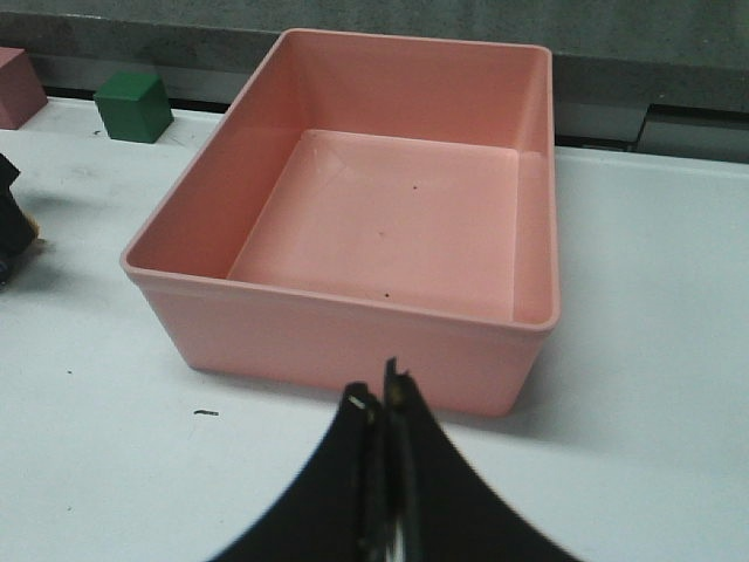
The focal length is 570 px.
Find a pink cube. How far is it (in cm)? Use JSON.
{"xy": [21, 94], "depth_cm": 60.3}
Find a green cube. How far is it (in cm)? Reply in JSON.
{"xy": [131, 102], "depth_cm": 55.2}
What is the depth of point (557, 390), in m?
0.377
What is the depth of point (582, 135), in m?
0.574
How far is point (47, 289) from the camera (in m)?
0.446
